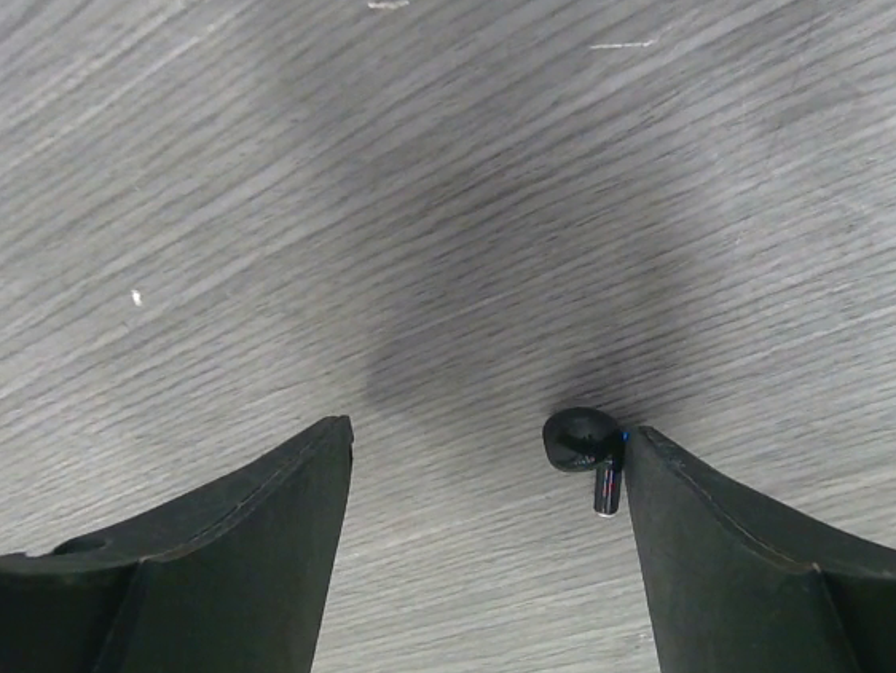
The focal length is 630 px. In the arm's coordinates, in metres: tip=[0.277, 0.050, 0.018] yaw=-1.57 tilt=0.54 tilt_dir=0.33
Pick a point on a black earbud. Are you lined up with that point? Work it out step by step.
Black earbud: at (584, 440)
Going straight down, the gripper lands at: (490, 430)
Error right in the image ≈ 0.024 m
Error up in the image ≈ 0.002 m
Image right, in the arm's axes = (cos(yaw), sin(yaw)) = (cos(-1.57), sin(-1.57)) = (0.001, -1.000)
Image up, in the arm's axes = (-sin(yaw), cos(yaw)) = (1.000, 0.001)
Move = error right × image right + error up × image up = 0.024 × (0.001, -1.000) + 0.002 × (1.000, 0.001) = (0.002, -0.024) m
Target = tip + move = (0.277, 0.050) + (0.002, -0.024) = (0.279, 0.026) m
Length of the move = √(0.002² + (-0.024)²) = 0.024 m
Lined up (within 0.02 m)? 0.024 ≥ 0.02, so no
